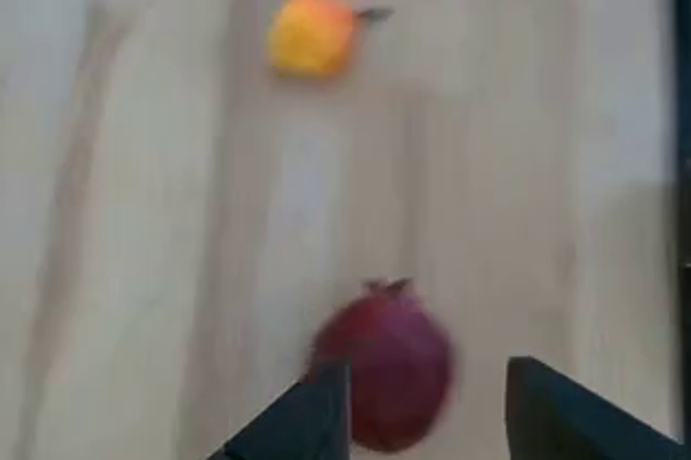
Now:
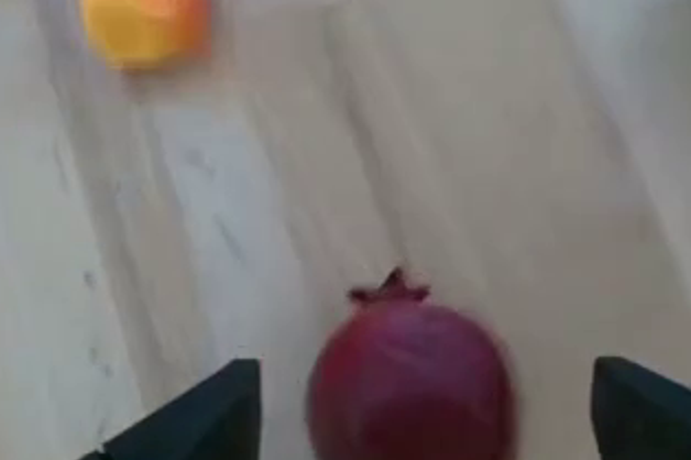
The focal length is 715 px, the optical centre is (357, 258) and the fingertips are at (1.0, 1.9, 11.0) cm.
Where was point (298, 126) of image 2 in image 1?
[373, 158]
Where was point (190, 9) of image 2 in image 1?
[343, 51]
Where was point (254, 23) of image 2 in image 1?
[374, 78]
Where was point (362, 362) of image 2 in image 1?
[369, 323]
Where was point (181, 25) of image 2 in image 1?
[335, 59]
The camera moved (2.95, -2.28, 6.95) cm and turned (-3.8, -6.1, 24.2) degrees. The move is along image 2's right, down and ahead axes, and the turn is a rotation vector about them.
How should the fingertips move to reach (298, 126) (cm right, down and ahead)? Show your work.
Same point in image 1: (373, 158)
Lens distortion: small
Without the rotation = (373, 158) rotated by (3.8, 6.1, -24.2) degrees = (395, 96)
Disparity in x = 395 − 298 = 97 px
Pixels from centre = 395 − 357 = 38 px
Depth = (focal length × move right − pixels from centre × move ahead) / disparity = (715 × 2.95 − 38 × 6.95) / 97 = (2109.25 − 264.1) / 97 = 1845.15 / 97 = 19.0 cm
Right of the camera = (x − centre x) × depth / focal length = (298 − 357) × 19.0 / 715 = -1.6 cm
Down from the camera = (y − centre y) × depth / focal length = (126 − 258) × 19.0 / 715 = -3.5 cm
Offset = (right, down, depth) − fingertips = (-1.6, -3.5, 19.0) − (1.0, 1.9, 11.0) = (-2.6, -5.4, 8.0) cm
Between the fingers? no
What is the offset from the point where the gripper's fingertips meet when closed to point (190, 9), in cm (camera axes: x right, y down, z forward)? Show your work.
Same point in image 1: (343, 51)
Lens distortion: small
Without the rotation = (343, 51) rotated by (3.8, 6.1, -24.2) degrees = (322, 9)
Disparity in x = 322 − 190 = 132 px
Pixels from centre = 322 − 357 = -35 px
Depth = (focal length × move right − pixels from centre × move ahead) / disparity = (715 × 2.95 − (-35) × 6.95) / 132 = (2109.25 − (-243.25)) / 132 = 2352.5 / 132 = 17.8 cm
Right of the camera = (x − centre x) × depth / focal length = (190 − 357) × 17.8 / 715 = -4.2 cm
Down from the camera = (y − centre y) × depth / focal length = (9 − 258) × 17.8 / 715 = -6.2 cm
Offset = (right, down, depth) − fingertips = (-4.2, -6.2, 17.8) − (1.0, 1.9, 11.0) = (-5.2, -8.1, 6.8) cm
Between the fingers? no
